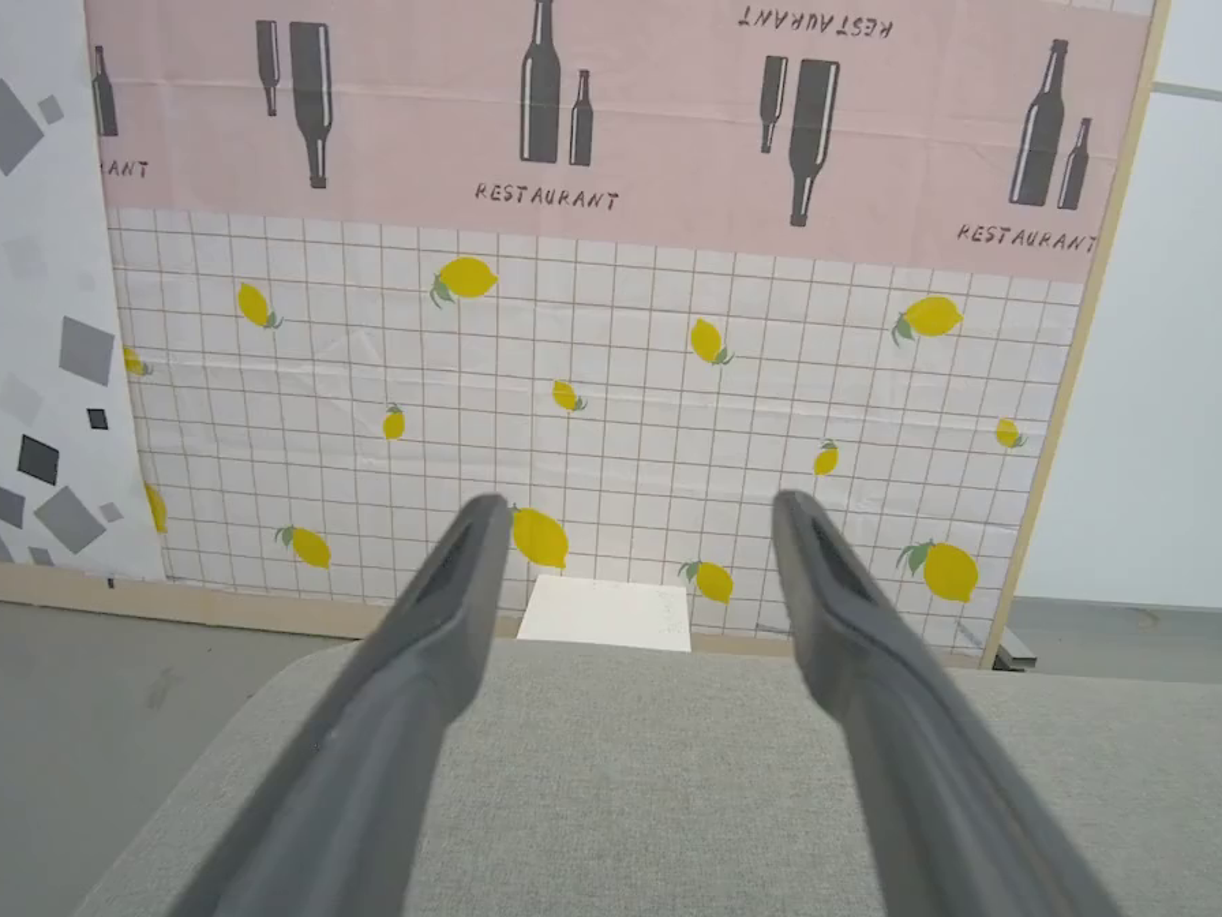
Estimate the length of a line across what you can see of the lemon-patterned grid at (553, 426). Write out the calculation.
Actual size ≈ 126.3 cm
Opposite edges: (132, 389), (1033, 470)
Apparent size = √((1033 - 132)² + (470 - 389)²) = 905 px
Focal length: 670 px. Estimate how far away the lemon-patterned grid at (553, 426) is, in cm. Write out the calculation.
Depth = focal length · actual size / apparent size = 670 · 126.3 / 905 = 93.5 cm
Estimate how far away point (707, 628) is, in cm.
101.9
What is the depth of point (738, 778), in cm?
35.5
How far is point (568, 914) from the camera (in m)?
0.278
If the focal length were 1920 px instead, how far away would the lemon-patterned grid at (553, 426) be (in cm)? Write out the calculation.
Depth = focal length · actual size / apparent size = 1920 · 126.3 / 905 = 268.0 cm
